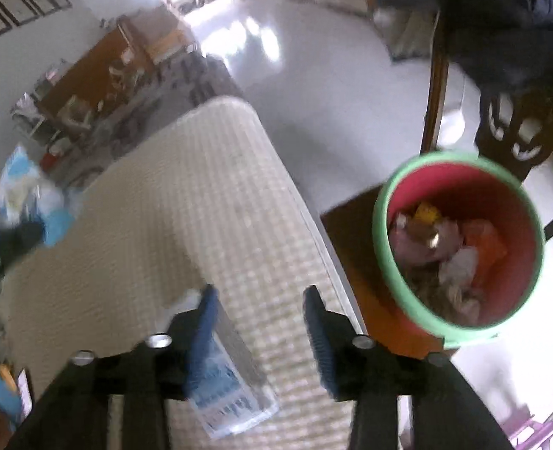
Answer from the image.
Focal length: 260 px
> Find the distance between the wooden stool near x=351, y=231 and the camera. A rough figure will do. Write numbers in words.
fifty-four centimetres
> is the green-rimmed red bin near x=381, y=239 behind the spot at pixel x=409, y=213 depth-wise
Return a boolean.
false
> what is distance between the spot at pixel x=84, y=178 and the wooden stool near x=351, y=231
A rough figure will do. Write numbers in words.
fifty-nine centimetres
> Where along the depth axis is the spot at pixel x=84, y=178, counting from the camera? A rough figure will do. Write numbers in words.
forty-five centimetres
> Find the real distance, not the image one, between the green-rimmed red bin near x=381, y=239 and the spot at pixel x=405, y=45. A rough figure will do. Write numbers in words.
forty-seven centimetres
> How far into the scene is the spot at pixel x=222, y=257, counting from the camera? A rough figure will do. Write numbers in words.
twenty-four centimetres
